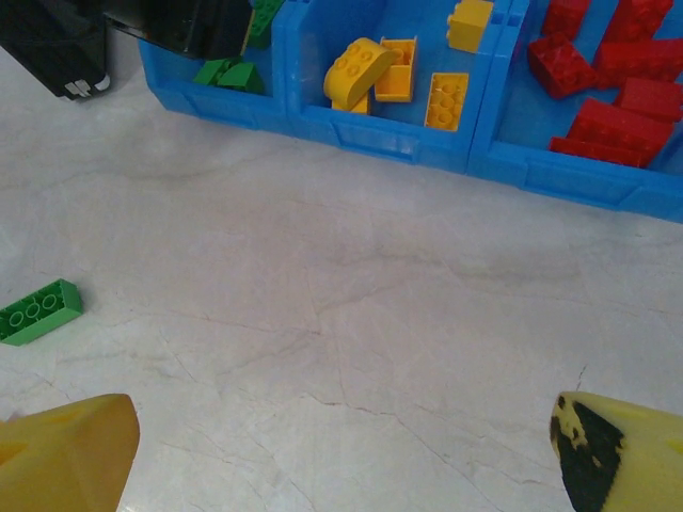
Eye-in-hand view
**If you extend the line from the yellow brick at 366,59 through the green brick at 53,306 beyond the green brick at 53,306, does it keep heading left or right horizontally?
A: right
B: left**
B

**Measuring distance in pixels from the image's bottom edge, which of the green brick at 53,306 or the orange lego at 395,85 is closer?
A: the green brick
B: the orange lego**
A

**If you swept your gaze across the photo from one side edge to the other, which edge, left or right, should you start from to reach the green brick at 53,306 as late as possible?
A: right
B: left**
A

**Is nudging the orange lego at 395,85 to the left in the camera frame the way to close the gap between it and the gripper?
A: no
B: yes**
B

